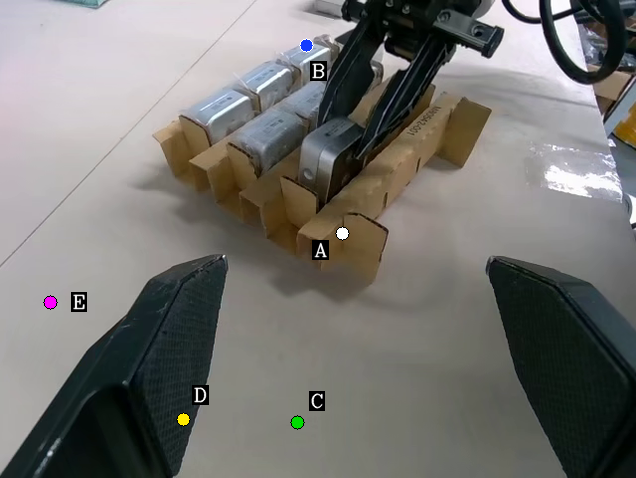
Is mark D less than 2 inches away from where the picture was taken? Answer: no
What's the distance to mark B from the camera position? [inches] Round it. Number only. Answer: 12
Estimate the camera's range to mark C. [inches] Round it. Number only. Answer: 7
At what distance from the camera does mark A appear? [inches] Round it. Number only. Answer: 9
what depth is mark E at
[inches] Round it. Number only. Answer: 8
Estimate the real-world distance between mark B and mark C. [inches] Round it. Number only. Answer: 11
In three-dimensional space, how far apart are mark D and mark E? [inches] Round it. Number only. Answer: 7
